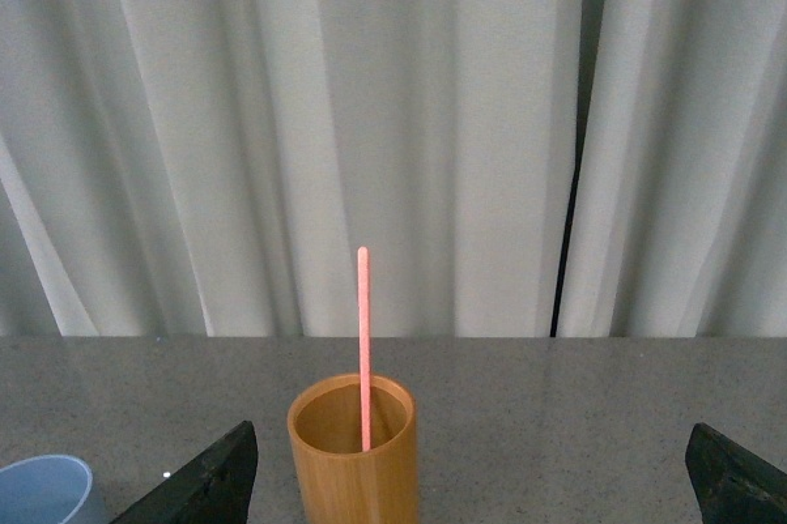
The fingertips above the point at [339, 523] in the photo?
Yes.
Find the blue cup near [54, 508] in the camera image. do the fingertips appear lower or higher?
In the camera image, the fingertips appear higher than the blue cup near [54, 508].
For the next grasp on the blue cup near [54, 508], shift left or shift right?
To center on the blue cup near [54, 508], the arm must translate left.
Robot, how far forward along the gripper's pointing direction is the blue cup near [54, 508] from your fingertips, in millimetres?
Looking down the gripper's axis, the fingertips are behind the blue cup near [54, 508] by 157 mm.
